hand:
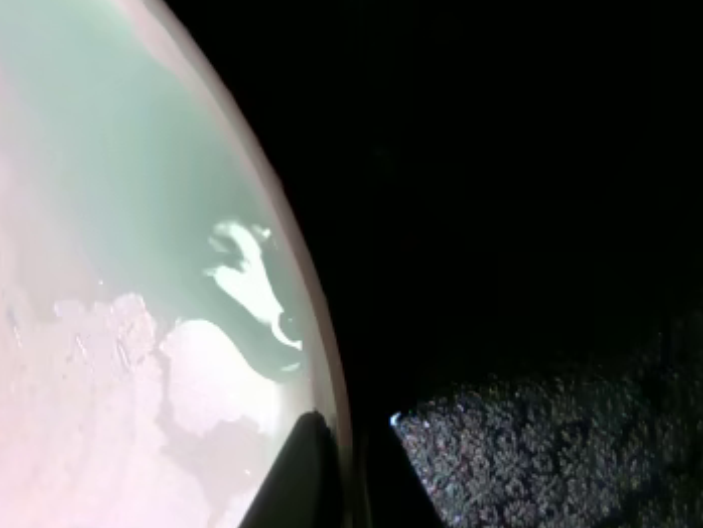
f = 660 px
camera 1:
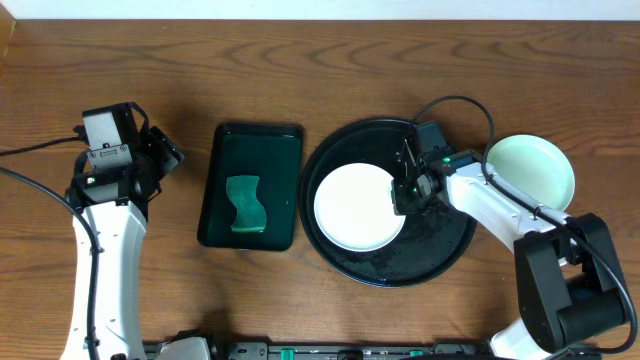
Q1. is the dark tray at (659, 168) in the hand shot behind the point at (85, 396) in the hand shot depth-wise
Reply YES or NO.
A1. NO

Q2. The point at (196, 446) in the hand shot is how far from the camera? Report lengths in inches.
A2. 4.4 inches

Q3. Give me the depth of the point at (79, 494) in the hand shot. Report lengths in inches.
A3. 4.8 inches

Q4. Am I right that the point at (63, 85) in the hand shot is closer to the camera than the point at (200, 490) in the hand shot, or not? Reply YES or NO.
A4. YES

